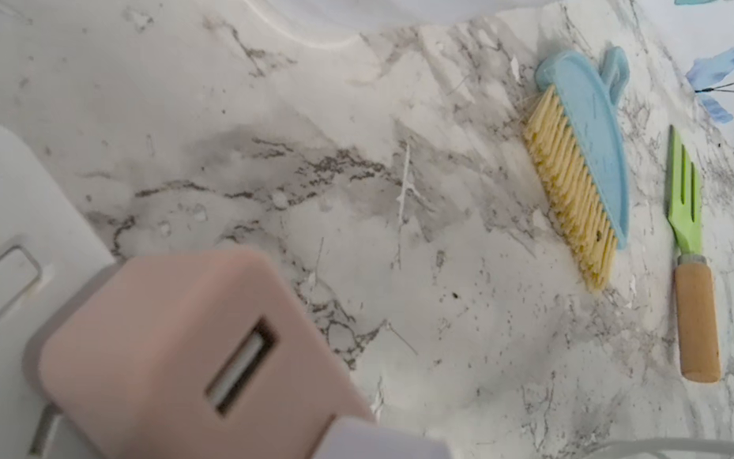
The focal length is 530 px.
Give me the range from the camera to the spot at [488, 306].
Approximately 24.9 cm.

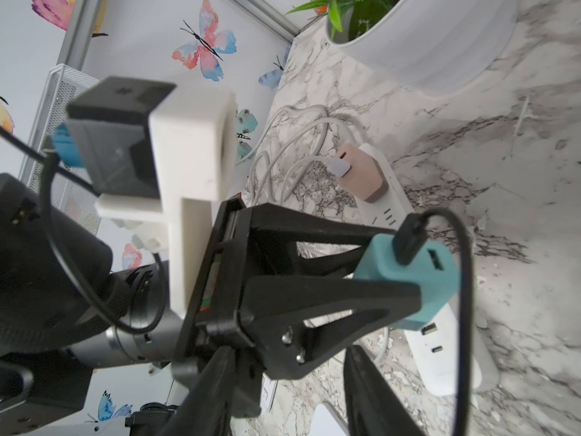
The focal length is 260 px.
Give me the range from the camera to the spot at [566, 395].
Approximately 15.2 cm.

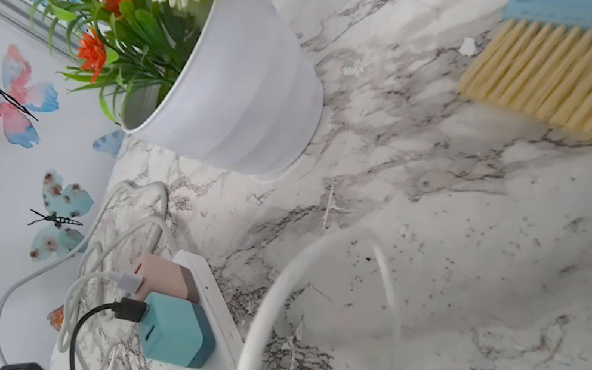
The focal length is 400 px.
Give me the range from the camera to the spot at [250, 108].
Approximately 26.7 cm.

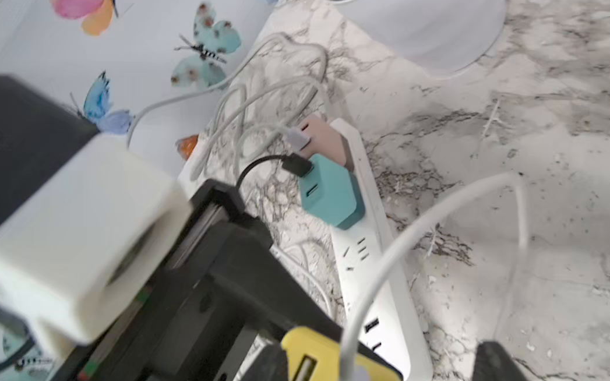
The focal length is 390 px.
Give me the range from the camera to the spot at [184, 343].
Approximately 13.5 cm.

